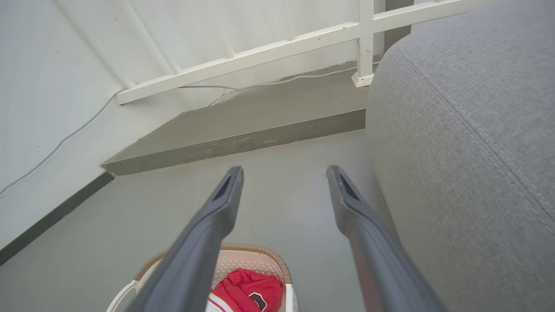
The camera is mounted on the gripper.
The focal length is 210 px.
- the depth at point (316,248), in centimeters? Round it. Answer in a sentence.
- From the lens, point (316,248) is about 44 cm away.
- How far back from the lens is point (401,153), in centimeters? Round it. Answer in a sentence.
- As far as I can tell, point (401,153) is 25 cm from the camera.
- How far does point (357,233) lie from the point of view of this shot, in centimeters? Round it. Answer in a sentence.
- Measured from the camera, point (357,233) is 7 cm away.
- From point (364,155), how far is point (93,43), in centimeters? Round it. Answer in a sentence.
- The 3D distance between point (364,155) and point (93,43) comes to 87 cm.
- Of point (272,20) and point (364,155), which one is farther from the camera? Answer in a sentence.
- Of point (364,155) and point (272,20), the one sitting further away is point (272,20).
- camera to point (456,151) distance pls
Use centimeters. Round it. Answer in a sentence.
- The camera is separated from point (456,151) by 17 cm.
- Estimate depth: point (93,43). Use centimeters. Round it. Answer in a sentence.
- Point (93,43) appears at a camera distance of 62 cm.
